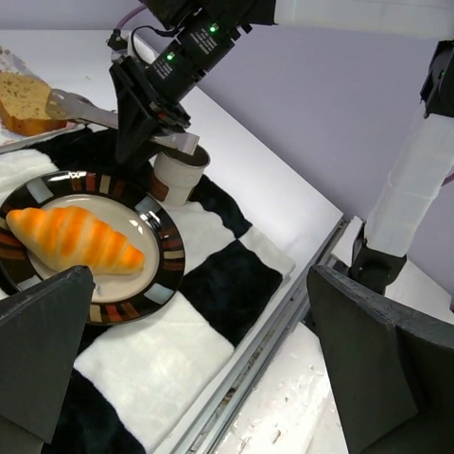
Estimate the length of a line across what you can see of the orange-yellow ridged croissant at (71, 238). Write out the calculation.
Physical span ≈ 12.2 cm
Edge pixels: (15, 234), (130, 243)
Span in the image = √((130 − 15)² + (243 − 234)²) = 115 px
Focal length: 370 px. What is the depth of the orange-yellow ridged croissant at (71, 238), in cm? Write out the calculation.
Depth = focal length × physical span ÷ span in the image = 370 × 12.2 ÷ 115 = 39.3 cm
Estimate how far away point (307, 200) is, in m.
0.795
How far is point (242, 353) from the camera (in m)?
0.464
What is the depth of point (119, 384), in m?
0.362
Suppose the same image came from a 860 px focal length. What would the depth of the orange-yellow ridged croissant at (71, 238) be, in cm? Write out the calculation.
Depth = focal length × physical span ÷ span in the image = 860 × 12.2 ÷ 115 = 91.2 cm
